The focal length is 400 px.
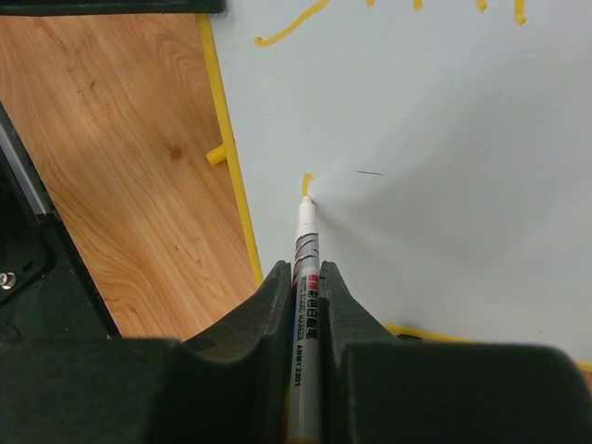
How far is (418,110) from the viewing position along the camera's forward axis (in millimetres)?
147

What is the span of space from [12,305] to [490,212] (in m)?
0.368

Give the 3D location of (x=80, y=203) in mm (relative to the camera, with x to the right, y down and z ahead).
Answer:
(-187, -16, 358)

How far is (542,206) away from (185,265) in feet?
0.808

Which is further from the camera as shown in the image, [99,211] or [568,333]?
[99,211]

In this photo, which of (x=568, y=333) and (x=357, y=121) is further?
(x=568, y=333)

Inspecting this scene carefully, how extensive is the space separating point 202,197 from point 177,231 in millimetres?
33

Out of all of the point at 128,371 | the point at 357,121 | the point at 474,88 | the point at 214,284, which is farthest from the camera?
the point at 214,284

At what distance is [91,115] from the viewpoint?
1.262ft

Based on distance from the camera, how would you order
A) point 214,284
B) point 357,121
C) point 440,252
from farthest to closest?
1. point 214,284
2. point 440,252
3. point 357,121

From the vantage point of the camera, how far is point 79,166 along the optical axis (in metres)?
0.370

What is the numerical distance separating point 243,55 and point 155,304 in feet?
0.706

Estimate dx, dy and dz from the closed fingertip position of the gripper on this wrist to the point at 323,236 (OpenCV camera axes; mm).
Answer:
(9, -11, 54)

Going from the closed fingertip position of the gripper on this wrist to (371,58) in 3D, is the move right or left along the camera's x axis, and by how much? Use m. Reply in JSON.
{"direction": "right", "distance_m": 0.023}

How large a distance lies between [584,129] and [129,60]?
39.0 cm

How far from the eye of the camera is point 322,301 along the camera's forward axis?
4.29 inches

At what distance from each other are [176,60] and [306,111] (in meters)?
0.263

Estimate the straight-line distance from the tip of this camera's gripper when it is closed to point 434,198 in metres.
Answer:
0.065

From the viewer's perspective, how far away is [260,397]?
0.067 metres

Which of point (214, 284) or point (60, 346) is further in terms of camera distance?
point (214, 284)

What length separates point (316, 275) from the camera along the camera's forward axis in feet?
0.421

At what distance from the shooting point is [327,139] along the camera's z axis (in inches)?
6.63

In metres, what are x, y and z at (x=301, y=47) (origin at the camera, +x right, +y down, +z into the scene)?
(0.002, -0.066, 0.149)

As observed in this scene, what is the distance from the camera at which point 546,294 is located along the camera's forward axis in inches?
7.06

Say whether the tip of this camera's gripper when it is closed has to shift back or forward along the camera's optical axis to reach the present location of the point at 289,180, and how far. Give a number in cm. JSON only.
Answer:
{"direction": "forward", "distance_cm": 4.0}

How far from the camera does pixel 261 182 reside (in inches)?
7.73

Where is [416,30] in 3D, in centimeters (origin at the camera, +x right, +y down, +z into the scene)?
(4.1, -6.5, 13.2)
